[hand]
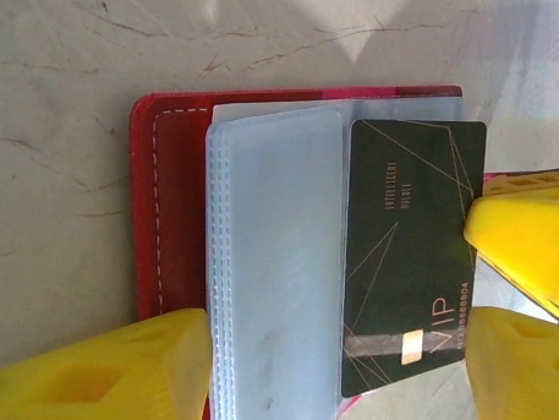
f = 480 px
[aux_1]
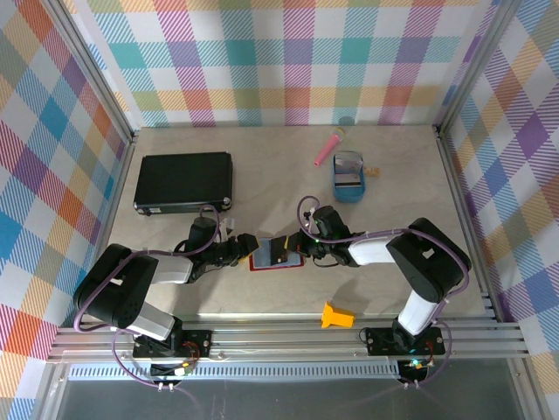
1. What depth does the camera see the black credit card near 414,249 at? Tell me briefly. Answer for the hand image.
15.3 cm or so.
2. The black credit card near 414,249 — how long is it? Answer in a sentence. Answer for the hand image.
I'd say 8.4 cm.
